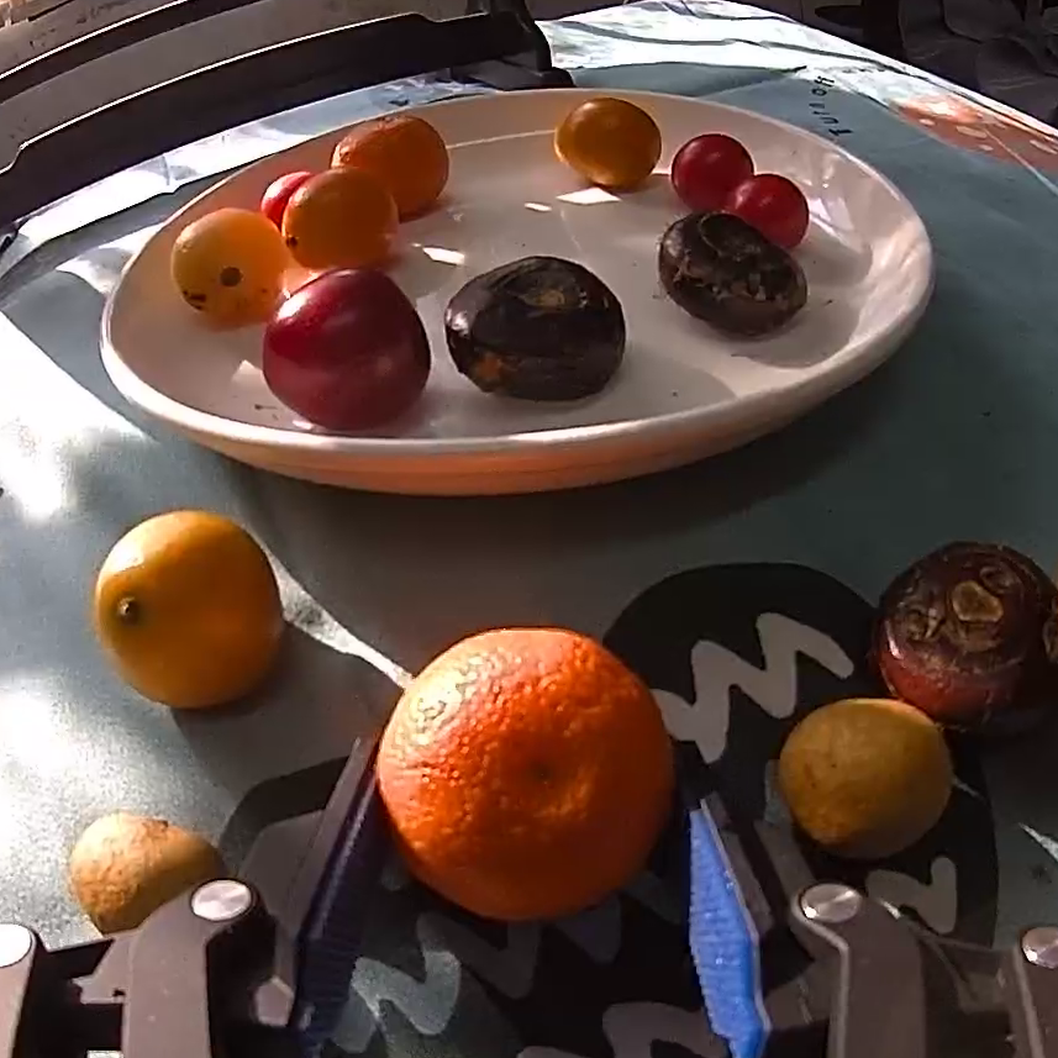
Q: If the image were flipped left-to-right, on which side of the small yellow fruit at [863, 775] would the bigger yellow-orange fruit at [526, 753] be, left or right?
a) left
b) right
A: b
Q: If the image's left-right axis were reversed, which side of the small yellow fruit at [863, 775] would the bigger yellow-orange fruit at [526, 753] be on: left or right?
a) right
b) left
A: a
